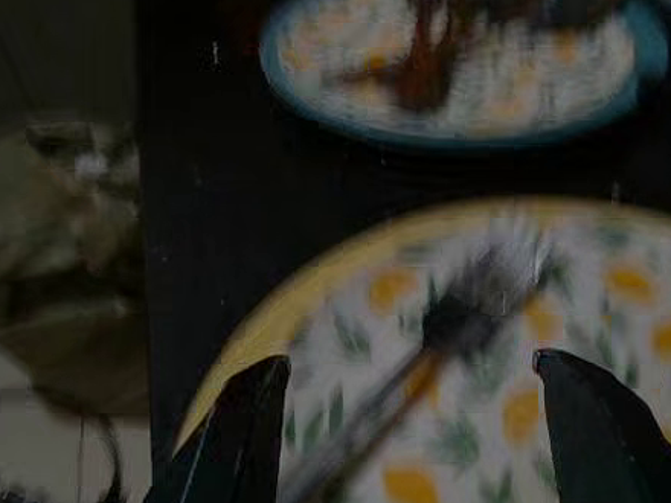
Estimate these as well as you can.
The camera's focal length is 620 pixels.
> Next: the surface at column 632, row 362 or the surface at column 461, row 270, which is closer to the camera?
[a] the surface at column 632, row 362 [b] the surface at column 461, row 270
a
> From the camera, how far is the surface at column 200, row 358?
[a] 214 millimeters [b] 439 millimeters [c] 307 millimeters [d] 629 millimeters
a
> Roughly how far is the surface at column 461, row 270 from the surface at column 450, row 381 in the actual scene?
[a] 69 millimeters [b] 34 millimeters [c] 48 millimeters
c
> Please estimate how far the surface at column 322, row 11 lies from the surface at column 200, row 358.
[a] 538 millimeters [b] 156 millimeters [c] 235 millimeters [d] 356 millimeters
c
